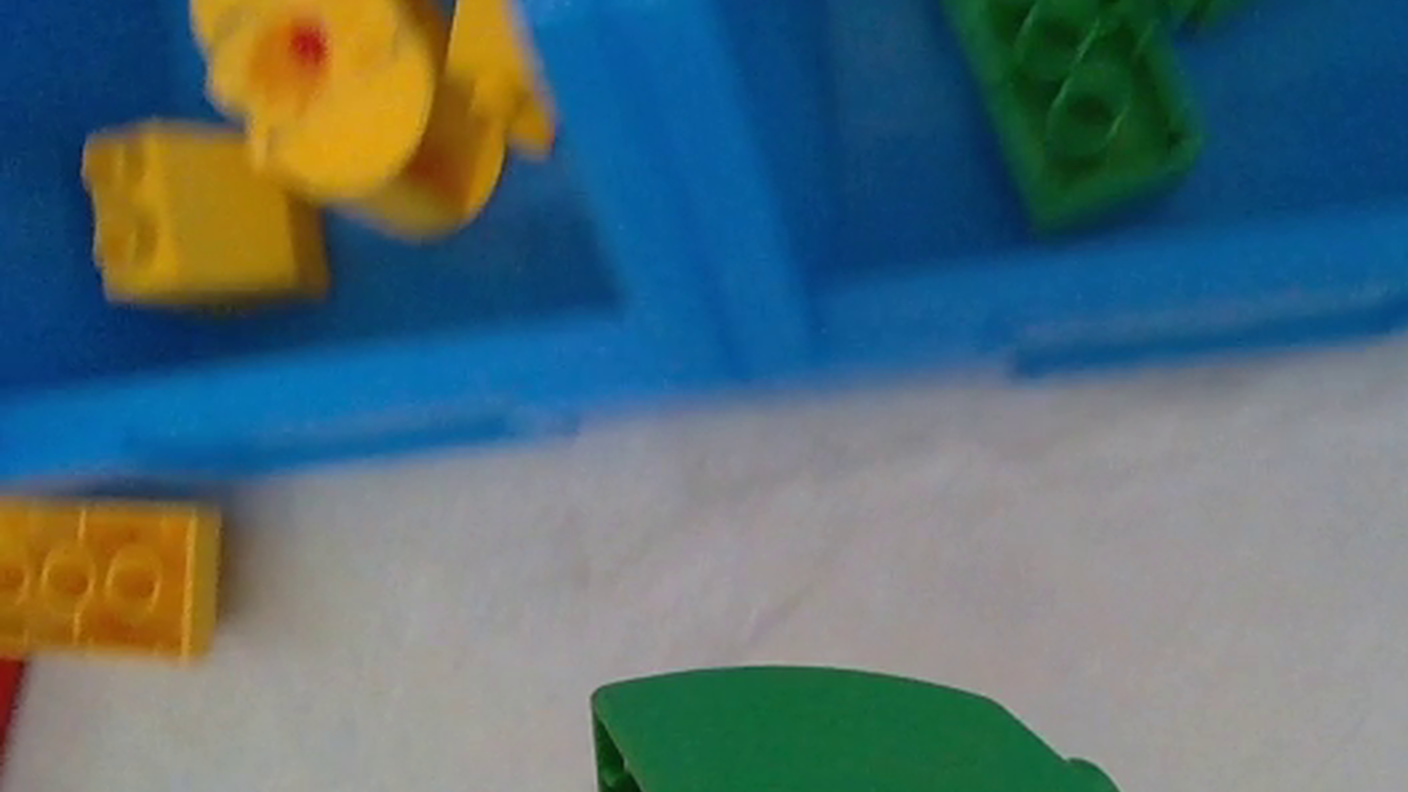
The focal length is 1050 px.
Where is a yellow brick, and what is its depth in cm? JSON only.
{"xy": [97, 577], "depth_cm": 22.2}
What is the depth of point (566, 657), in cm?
23.0
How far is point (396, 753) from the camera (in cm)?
23.5
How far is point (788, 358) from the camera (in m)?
0.165
